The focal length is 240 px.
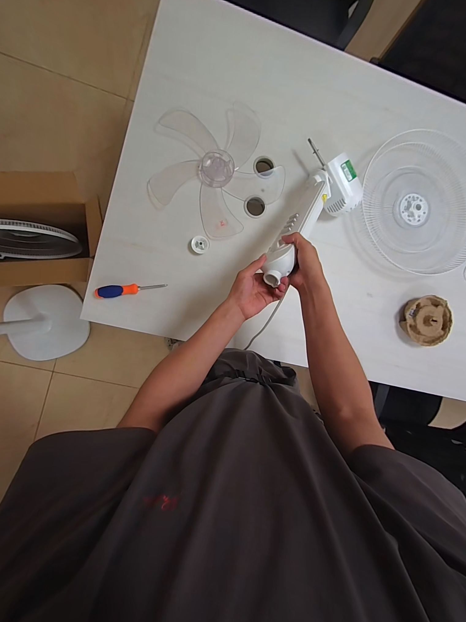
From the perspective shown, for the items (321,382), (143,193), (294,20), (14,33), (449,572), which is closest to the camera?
(449,572)

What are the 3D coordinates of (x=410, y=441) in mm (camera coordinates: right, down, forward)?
(816, 598, 1121)

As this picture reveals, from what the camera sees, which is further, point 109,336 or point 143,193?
point 109,336

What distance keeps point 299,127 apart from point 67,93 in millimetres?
1443

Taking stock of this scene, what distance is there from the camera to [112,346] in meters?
1.281

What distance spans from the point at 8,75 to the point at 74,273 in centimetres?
106.8

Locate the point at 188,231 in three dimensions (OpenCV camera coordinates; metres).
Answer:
(-0.127, -0.227, 0.677)

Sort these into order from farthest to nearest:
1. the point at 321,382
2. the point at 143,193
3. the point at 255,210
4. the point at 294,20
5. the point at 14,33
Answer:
the point at 14,33 → the point at 294,20 → the point at 255,210 → the point at 143,193 → the point at 321,382

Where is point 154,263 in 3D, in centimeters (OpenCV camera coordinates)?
(-22.5, -13.6, 68.0)

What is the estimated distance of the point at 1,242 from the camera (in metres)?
1.096

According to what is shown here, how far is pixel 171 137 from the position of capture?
671 mm

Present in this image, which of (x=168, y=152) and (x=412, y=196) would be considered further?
(x=412, y=196)

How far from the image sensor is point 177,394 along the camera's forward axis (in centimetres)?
40.4

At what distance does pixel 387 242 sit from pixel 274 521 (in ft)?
2.811

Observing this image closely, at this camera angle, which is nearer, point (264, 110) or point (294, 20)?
point (264, 110)

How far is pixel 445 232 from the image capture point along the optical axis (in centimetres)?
80.9

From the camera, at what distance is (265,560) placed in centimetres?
19.2

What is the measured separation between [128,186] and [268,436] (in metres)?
0.684

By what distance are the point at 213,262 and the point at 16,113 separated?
1615mm

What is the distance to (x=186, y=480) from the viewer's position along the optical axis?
245 mm

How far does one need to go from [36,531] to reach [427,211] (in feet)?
3.608

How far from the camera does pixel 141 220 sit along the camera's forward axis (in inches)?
26.00

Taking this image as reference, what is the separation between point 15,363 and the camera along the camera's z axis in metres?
1.272
